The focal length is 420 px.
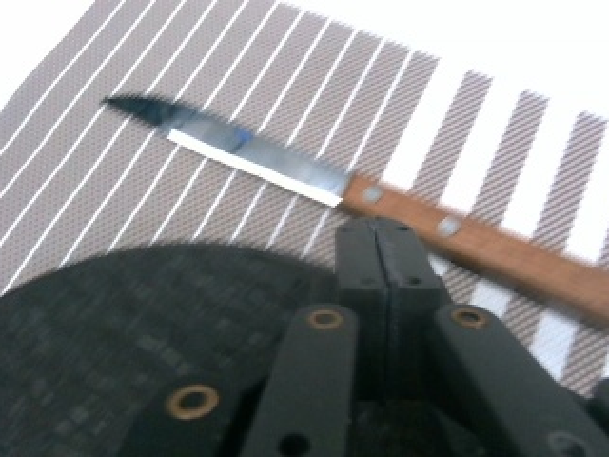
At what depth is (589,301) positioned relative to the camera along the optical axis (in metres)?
0.12

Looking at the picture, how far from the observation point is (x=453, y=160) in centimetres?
14.9

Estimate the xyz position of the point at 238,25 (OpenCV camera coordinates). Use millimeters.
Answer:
(-28, -87, 178)

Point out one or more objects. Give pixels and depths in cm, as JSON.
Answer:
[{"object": "striped mat", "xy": [539, 143], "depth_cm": 14.8}]

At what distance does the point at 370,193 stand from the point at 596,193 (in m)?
0.08

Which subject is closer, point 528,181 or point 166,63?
point 528,181

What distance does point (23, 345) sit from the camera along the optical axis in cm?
12.6

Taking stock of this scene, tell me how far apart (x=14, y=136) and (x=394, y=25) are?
0.16 meters

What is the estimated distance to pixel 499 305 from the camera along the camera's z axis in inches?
5.20

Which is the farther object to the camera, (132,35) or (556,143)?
(132,35)

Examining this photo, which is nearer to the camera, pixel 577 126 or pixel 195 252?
pixel 195 252

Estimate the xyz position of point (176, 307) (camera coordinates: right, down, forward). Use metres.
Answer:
(-0.038, 0.024, 0.126)

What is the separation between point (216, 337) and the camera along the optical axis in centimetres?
12.4

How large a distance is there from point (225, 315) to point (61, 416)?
0.06 meters

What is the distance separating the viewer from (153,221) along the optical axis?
0.15 meters

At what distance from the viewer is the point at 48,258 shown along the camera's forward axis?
155 mm

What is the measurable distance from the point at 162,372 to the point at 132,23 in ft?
0.49

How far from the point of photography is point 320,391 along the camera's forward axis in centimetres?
5.5
